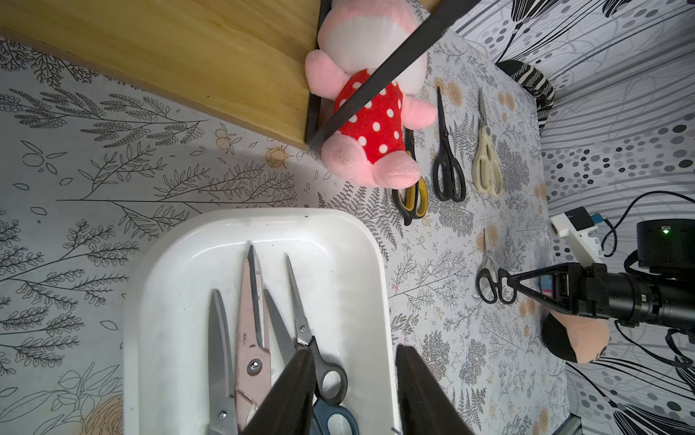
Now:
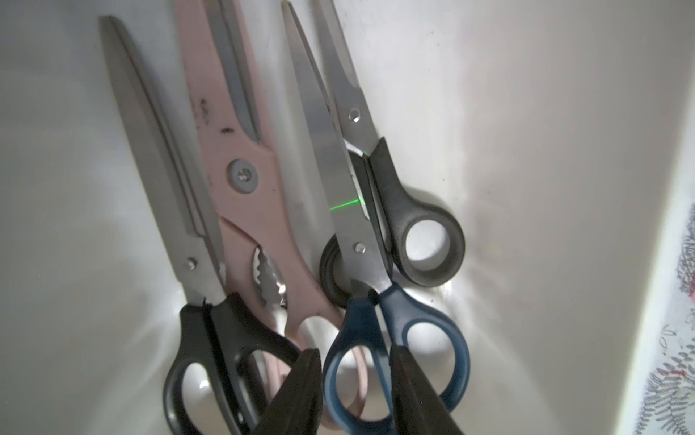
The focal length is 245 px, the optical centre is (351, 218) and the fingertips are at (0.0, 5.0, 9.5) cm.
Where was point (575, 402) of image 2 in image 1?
out of view
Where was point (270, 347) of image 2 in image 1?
out of view
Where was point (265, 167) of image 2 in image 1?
[265, 361]
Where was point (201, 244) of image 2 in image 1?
[231, 402]
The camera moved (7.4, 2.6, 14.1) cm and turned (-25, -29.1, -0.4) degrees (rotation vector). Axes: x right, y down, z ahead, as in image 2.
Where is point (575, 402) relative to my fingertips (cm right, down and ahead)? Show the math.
In image 1: out of view, so can't triangulate
Estimated depth ≈ 7.7 cm
Right of the camera ≈ 7.1 cm
Down from the camera ≈ 5.5 cm
Offset = (right, down, depth) - fingertips = (7.1, 5.5, 7.7) - (0.0, 5.0, 9.5) = (7.1, 0.5, -1.8) cm
Would closing now pinch that exact spot? no
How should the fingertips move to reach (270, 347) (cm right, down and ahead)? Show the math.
In image 1: out of view, so can't triangulate
Estimated depth ≈ 9.2 cm
Right of the camera ≈ -3.1 cm
Down from the camera ≈ 4.5 cm
Offset = (right, down, depth) - fingertips = (-3.1, 4.5, 9.2) - (0.0, 5.0, 9.5) = (-3.1, -0.5, -0.3) cm
Would closing now pinch that exact spot? maybe
